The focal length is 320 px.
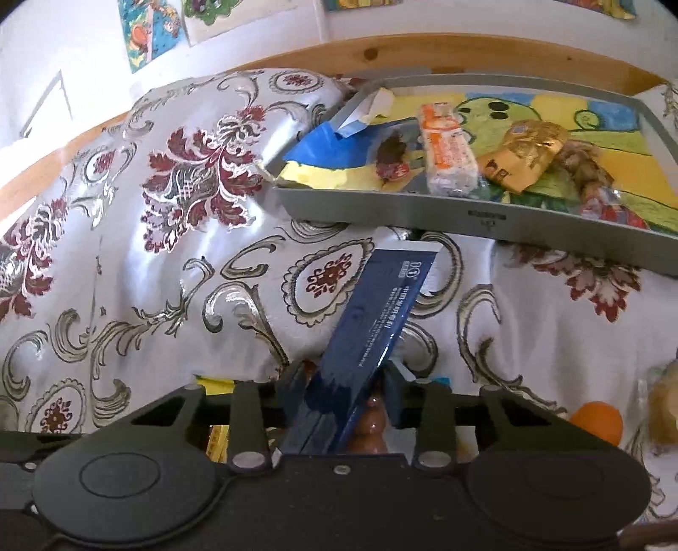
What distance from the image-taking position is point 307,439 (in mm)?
130

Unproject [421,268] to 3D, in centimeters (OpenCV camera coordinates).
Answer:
(4.0, -1.2, 16.0)

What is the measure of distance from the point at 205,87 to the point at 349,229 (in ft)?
0.967

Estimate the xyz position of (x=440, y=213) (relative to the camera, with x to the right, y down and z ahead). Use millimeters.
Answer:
(61, -50, 189)

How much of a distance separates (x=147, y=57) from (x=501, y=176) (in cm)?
82.6

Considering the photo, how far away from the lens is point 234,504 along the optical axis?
4.3 centimetres

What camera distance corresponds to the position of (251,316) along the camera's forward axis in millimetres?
198

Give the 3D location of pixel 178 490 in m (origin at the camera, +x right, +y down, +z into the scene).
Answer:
(-0.029, 0.035, 0.042)

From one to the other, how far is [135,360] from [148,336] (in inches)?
0.93

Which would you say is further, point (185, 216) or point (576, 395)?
point (185, 216)

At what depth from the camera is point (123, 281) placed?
0.232 meters

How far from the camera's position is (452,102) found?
0.312 metres

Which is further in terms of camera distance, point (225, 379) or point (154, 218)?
point (154, 218)

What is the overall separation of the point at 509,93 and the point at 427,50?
0.436 feet

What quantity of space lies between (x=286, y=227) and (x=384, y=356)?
179 millimetres

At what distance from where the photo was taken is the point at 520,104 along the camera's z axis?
0.271 meters

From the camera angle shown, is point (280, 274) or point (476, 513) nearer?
point (476, 513)

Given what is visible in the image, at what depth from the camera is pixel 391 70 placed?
0.366m

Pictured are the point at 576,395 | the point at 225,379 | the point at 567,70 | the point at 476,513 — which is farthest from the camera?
the point at 567,70

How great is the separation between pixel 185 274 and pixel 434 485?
0.758 feet

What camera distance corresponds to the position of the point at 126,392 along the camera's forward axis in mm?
188

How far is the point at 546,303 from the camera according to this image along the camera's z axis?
15.7cm

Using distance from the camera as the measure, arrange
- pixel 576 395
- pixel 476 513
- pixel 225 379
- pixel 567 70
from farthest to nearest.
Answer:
pixel 567 70 > pixel 225 379 > pixel 576 395 > pixel 476 513
